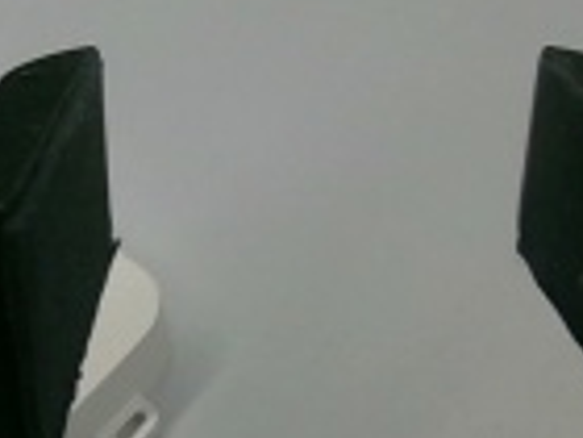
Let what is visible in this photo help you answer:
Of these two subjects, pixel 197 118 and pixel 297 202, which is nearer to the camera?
pixel 297 202

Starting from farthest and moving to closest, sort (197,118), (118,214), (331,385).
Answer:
(197,118) → (118,214) → (331,385)

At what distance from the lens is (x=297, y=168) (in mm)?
339

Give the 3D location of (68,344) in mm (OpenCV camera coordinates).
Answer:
(-23, 12, 91)

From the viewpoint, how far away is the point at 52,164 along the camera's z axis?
0.084 metres

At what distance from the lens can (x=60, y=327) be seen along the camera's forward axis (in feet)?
0.287

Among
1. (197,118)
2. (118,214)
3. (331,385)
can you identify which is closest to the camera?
(331,385)

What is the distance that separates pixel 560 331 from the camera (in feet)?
0.994

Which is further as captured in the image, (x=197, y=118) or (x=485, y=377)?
(x=197, y=118)

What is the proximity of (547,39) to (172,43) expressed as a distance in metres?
0.159

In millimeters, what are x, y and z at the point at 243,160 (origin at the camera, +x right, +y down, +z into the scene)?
(-18, -22, 340)

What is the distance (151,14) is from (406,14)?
0.362 feet

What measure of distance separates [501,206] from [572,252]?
23.8cm

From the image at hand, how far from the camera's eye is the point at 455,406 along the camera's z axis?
28.6 centimetres

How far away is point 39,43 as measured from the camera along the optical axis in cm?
37.3

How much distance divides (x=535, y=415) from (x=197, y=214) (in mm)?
131

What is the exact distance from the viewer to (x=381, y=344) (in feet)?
0.977

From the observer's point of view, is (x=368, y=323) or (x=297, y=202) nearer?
(x=368, y=323)

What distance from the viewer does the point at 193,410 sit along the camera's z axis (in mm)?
282

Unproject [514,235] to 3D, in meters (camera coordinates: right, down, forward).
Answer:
(0.078, 0.005, 0.324)

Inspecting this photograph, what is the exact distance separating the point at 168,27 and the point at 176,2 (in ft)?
0.054

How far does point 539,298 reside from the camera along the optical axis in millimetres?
311

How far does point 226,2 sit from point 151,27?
3.6 centimetres
